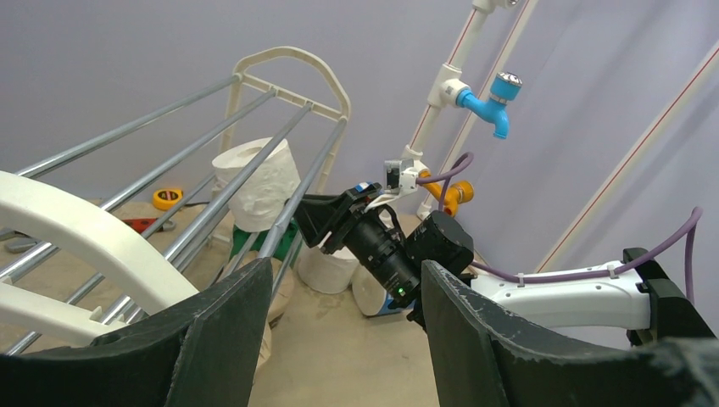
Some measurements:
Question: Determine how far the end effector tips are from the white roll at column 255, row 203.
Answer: 0.375 m

